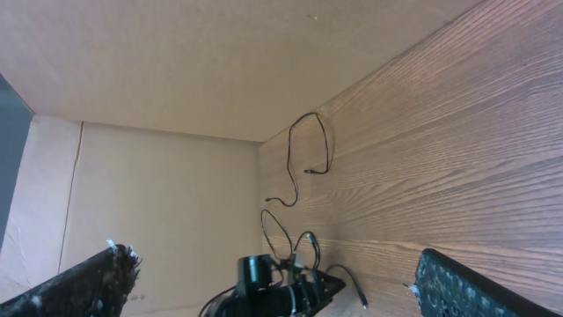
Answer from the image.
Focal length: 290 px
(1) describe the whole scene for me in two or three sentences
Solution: the view is tilted, showing a brown wood-grain surface next to large plain beige panels. thin black cords and some dark gear sit near the bottom where the panels meet the wood. two dark, speckled gripper tips poke in from the lower edges.
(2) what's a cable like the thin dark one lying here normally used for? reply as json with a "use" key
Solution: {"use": "carrying power or data between devices"}
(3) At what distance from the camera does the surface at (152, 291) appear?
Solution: It's about 0.957 m away.
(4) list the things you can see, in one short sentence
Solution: there's a wood-grain surface, beige panels, black cables, some dark equipment and two speckled gripper tips.
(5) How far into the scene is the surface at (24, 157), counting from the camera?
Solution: 0.879 m or so.
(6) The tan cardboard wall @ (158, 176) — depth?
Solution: 1.047 m or so.
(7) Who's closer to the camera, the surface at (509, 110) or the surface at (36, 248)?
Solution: The surface at (509, 110) is nearer.
